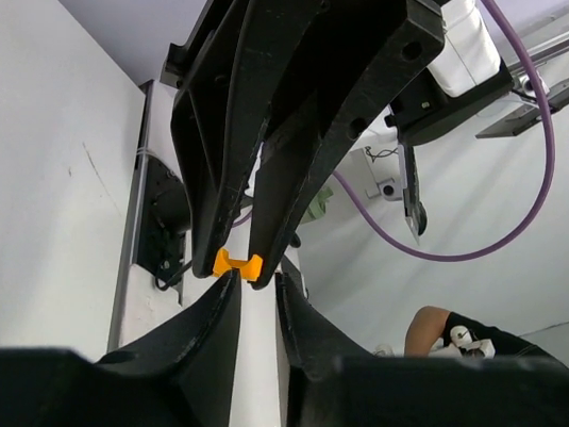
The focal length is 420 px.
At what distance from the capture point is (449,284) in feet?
4.949

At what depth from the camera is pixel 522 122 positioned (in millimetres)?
748

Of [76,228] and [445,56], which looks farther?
[76,228]

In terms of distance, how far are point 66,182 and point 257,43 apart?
0.398 m

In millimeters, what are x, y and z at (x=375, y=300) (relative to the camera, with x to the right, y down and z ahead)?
(340, 326, 1551)

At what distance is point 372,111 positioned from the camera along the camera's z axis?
0.162 m

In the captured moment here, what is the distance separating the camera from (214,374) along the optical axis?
0.099 metres

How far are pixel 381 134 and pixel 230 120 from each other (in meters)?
0.352

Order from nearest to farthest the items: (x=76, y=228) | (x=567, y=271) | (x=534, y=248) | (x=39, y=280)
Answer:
(x=39, y=280) < (x=76, y=228) < (x=534, y=248) < (x=567, y=271)

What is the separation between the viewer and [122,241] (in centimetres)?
51.1

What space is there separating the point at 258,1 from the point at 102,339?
388mm

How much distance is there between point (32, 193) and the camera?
40.6 cm

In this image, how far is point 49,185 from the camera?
0.430 m

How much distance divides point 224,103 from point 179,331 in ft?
0.374

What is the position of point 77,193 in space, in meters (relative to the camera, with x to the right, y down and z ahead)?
(-0.235, -0.023, 0.464)

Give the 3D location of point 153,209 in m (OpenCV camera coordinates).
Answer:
(-0.179, -0.006, 0.565)

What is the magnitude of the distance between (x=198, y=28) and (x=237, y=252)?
65.2 centimetres

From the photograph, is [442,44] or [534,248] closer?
[442,44]

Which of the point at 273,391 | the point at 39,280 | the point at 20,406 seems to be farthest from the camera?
the point at 273,391

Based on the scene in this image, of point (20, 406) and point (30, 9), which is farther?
point (30, 9)

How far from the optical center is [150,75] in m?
0.732

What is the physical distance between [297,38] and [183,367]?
0.109 m

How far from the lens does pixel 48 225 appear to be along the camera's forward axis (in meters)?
0.408
